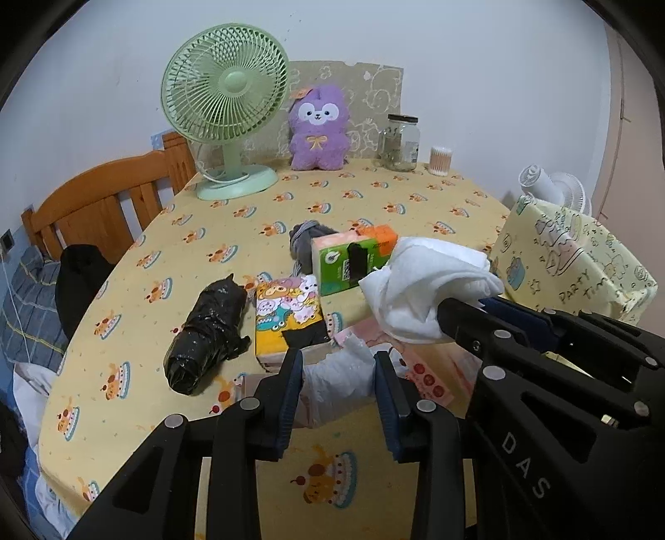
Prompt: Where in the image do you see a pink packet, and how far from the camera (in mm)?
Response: (428, 374), 162 mm

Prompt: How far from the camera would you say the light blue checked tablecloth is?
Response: no light blue checked tablecloth in this image

